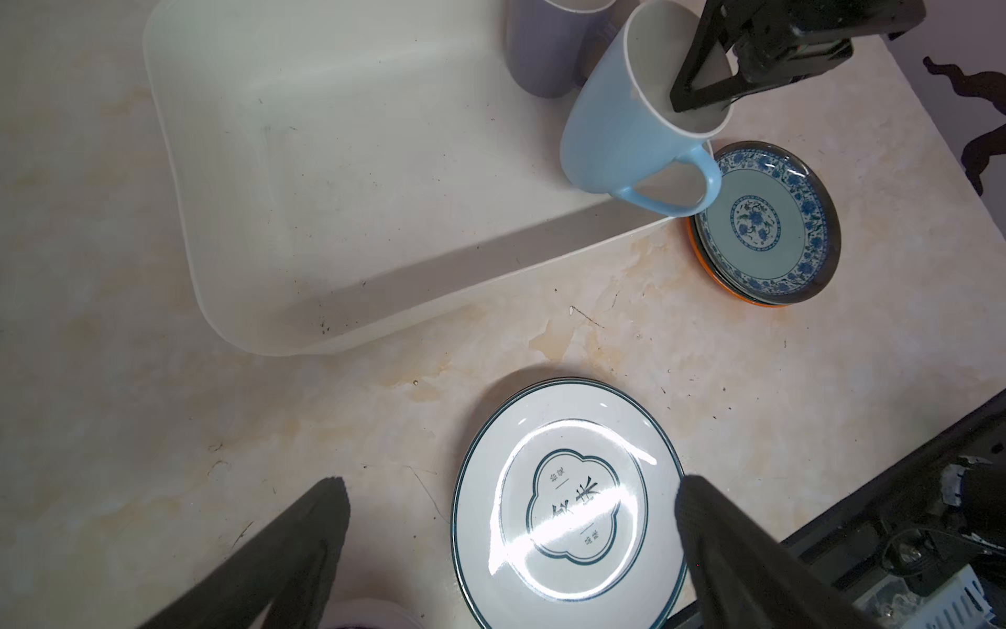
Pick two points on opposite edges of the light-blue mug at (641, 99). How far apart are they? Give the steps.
True span ≈ 9.4 cm
Edges: (586, 83), (725, 124)
Span in pixels = sqrt((725 - 586)^2 + (124 - 83)^2) = 145 px
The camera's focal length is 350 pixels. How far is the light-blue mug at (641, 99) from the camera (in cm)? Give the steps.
Distance from the camera = focal length * true span / span in pixels = 350 * 9.4 / 145 = 22.7 cm
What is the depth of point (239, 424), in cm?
25.7
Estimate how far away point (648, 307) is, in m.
0.323
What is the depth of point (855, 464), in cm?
32.1
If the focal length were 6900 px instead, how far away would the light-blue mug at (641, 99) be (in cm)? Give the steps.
Distance from the camera = focal length * true span / span in pixels = 6900 * 9.4 / 145 = 447.3 cm
